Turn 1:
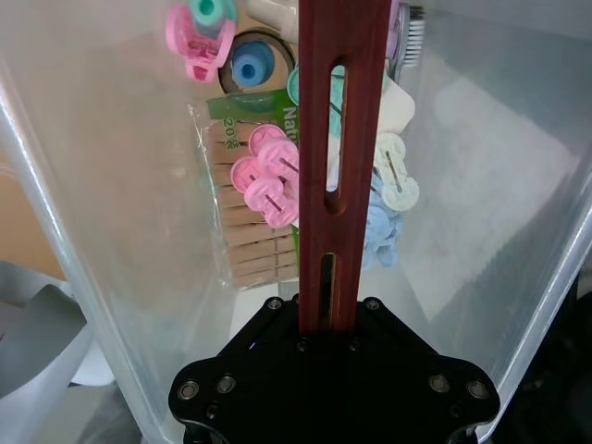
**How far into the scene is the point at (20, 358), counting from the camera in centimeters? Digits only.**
47.5

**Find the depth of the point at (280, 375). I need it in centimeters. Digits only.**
11.3

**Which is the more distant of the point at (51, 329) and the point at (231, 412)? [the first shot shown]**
point at (51, 329)

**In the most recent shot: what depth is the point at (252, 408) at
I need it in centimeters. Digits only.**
10.4

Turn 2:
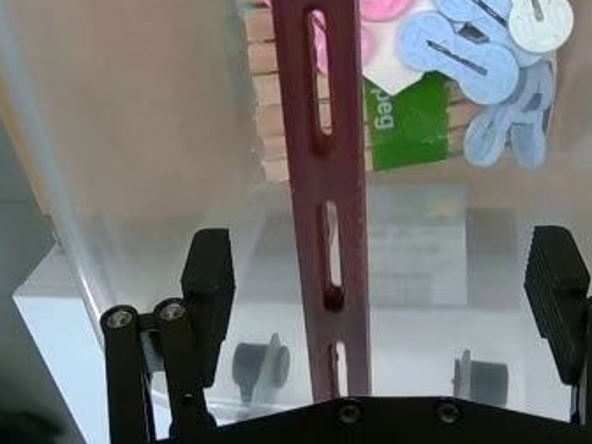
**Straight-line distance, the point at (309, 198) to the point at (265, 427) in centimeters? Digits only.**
6.4

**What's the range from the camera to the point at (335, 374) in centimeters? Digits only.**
21.2

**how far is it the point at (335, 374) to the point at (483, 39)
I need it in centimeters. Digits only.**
14.9

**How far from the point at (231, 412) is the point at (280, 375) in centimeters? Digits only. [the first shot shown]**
1.8

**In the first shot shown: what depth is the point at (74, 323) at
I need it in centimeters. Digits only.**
53.1

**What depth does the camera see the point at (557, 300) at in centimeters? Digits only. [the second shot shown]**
15.6

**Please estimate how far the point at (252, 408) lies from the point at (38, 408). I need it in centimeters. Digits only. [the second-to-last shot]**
59.8

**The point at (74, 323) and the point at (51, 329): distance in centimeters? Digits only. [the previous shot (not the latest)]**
3.1

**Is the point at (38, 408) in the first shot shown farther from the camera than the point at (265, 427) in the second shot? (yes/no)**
yes

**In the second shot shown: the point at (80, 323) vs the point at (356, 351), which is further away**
point at (80, 323)

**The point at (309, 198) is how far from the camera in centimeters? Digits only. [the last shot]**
17.1

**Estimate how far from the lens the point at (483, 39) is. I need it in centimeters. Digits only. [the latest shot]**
27.3

